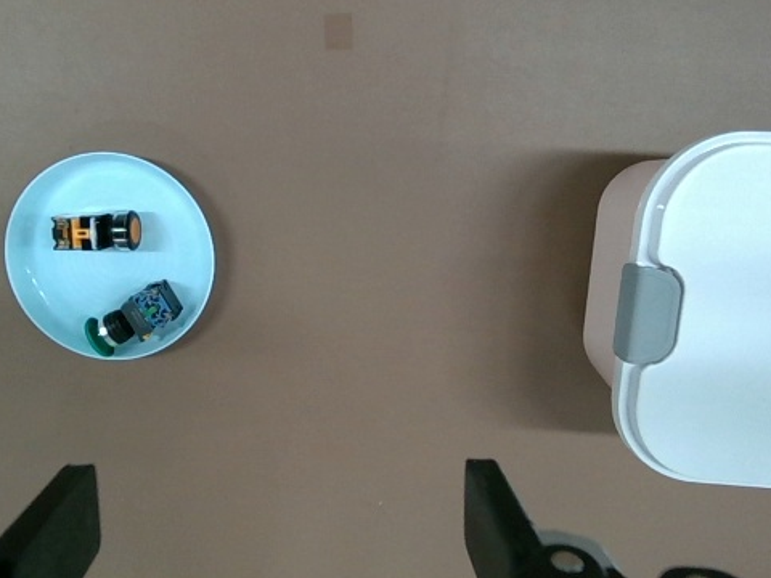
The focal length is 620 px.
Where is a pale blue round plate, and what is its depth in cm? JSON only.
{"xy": [65, 288], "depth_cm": 56.5}
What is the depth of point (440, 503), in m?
0.590
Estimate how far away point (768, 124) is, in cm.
52.4
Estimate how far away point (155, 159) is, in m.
0.547
